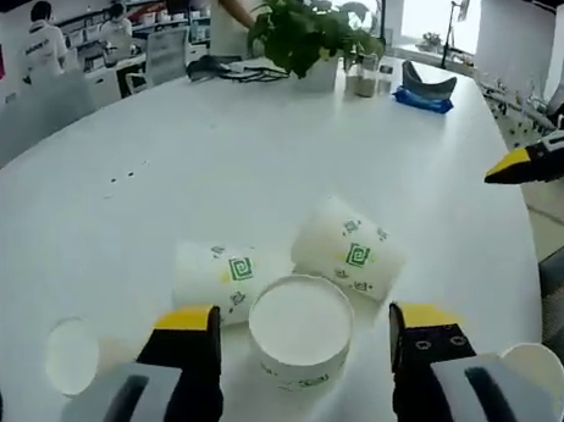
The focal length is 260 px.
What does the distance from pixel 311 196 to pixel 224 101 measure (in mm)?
453

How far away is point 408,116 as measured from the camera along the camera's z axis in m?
0.552

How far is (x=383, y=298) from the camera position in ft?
0.699

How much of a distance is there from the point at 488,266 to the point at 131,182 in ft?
1.661

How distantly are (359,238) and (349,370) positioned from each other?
0.106m

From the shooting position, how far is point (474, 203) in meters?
0.301

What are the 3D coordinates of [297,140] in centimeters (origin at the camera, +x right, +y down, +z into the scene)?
(2.6, -12.4, 44.3)

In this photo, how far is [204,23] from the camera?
389.4cm

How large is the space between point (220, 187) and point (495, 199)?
0.419m

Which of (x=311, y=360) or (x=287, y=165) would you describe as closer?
(x=311, y=360)

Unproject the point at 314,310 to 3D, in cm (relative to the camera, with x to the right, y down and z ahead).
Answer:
(1.6, 5.2, 12.6)

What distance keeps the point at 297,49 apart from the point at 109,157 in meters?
0.525

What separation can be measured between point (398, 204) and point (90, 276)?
385 mm

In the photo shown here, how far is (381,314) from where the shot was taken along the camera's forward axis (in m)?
0.202

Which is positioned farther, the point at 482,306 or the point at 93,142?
the point at 93,142

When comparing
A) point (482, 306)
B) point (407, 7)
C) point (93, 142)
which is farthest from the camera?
point (407, 7)

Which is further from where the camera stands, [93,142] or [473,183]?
[93,142]

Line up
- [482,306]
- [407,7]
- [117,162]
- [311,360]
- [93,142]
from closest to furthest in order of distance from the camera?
1. [311,360]
2. [482,306]
3. [117,162]
4. [93,142]
5. [407,7]

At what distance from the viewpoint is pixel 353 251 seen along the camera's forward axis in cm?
18.9

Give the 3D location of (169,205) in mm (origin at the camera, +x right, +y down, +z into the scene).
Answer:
(-149, -5, 317)

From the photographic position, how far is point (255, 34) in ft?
1.852

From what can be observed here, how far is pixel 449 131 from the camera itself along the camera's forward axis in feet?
1.615

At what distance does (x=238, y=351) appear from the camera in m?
0.183
